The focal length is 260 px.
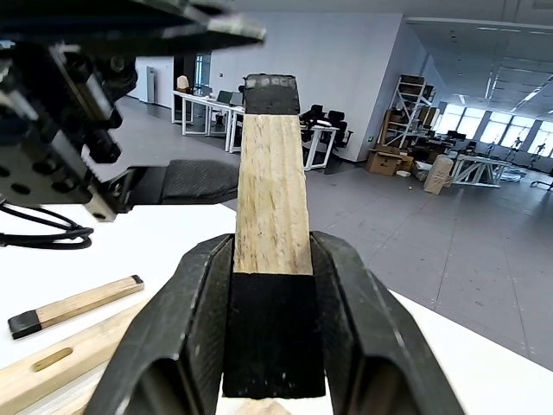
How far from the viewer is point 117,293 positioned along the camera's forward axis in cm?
33.1

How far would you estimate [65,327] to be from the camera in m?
0.292

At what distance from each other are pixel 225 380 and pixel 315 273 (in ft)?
0.132

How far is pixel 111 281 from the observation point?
36.8cm

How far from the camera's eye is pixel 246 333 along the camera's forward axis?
7.9 centimetres

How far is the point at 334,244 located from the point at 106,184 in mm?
129

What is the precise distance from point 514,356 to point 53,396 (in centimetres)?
55.1

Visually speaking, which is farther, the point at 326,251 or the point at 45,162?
the point at 45,162

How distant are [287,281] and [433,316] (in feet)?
1.403

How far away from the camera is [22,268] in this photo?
0.357 m

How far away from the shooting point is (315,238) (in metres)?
0.088

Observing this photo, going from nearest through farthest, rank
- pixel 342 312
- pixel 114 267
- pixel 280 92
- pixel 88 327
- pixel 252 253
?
pixel 342 312 → pixel 252 253 → pixel 280 92 → pixel 88 327 → pixel 114 267

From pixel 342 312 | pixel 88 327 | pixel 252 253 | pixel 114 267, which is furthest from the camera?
pixel 114 267

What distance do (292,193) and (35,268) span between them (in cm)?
43.0

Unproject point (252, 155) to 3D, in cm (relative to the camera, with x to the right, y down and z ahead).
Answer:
(-0.9, -2.9, 11.2)

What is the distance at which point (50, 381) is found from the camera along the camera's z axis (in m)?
0.229

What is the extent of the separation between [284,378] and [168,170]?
0.401 ft

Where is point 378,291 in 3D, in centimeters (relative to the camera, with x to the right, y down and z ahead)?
(2.4, 1.6, 6.1)

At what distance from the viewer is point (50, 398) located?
0.738ft

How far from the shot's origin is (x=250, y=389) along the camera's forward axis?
0.240ft

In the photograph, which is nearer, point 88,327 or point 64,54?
point 64,54

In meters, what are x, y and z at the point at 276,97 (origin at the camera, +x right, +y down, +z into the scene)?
(0.001, -0.062, 0.128)

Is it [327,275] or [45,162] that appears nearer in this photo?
[327,275]
